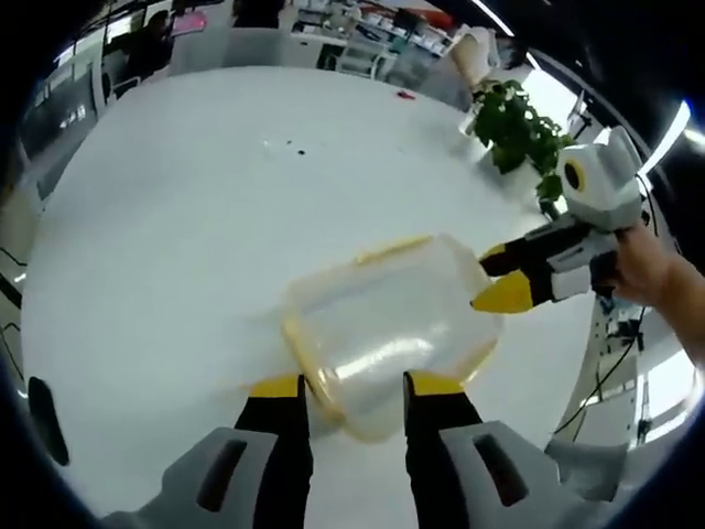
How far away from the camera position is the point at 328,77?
1.908ft

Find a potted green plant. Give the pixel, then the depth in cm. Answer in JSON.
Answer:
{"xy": [518, 128], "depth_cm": 39.4}

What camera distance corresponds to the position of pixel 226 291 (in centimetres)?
18.2

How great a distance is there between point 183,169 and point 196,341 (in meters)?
0.229

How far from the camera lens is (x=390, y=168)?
0.365 metres

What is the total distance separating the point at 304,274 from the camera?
0.218m

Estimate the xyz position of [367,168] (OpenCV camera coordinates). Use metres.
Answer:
(0.014, -0.152, 0.342)

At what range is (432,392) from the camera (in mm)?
81

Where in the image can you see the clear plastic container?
[386,331]

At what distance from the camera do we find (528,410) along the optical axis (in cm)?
21.7

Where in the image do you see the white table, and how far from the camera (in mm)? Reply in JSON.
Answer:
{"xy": [220, 198], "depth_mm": 227}

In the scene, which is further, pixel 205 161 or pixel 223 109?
pixel 223 109

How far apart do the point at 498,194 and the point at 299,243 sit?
52.3 centimetres

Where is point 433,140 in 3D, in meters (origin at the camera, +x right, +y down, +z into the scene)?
(0.193, -0.321, 0.516)

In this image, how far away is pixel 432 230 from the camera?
0.317 metres

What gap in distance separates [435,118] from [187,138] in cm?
74.2

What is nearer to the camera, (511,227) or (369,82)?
(511,227)

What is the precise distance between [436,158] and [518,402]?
48.8 cm

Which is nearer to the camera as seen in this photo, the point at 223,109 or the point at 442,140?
the point at 223,109

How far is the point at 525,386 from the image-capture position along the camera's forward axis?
237mm
